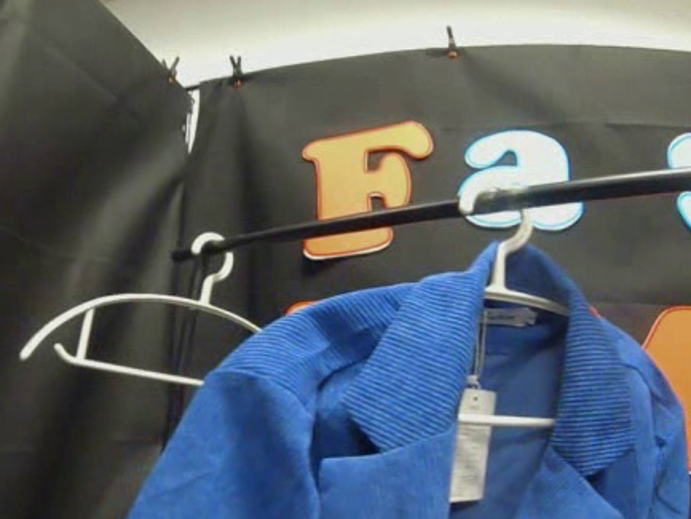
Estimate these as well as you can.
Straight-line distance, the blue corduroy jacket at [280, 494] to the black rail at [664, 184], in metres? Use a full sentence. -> Measured point to point, the blue corduroy jacket at [280, 494] and the black rail at [664, 184] are 0.340 metres apart.
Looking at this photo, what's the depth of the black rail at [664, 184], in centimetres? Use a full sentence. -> The z-distance from the camera to the black rail at [664, 184] is 29.9 centimetres.
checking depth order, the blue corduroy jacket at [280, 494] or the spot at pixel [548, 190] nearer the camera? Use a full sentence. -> The blue corduroy jacket at [280, 494] and the spot at pixel [548, 190] differ in depth, and the closer of them is the blue corduroy jacket at [280, 494].
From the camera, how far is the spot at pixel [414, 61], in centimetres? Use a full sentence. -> The distance between the lens and the spot at pixel [414, 61] is 109.1 centimetres.
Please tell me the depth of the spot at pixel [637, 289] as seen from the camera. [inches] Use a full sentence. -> The spot at pixel [637, 289] has a depth from the camera of 30.8 inches.
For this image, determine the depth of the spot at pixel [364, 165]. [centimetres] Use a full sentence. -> The spot at pixel [364, 165] has a depth from the camera of 103.2 centimetres.
